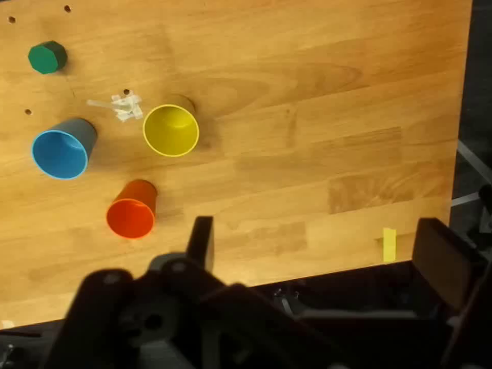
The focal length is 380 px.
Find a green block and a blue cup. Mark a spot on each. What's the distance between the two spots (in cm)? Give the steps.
Green block: pixel (45, 59), depth ≈ 51.4 cm
Blue cup: pixel (60, 155), depth ≈ 59.0 cm
Gap across the image ≈ 12.6 cm
Depth gap = 59.0 - 51.4 = 7.6 cm
Distance = √(gap across the image² + depth gap²) = √(12.6² + 7.6²) = 14.7 cm
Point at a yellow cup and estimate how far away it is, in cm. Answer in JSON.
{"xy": [171, 130], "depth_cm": 59.3}
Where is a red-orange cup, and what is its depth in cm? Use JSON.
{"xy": [130, 218], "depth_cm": 63.1}
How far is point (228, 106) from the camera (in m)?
0.595
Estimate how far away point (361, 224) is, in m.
0.720
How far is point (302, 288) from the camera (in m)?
1.678
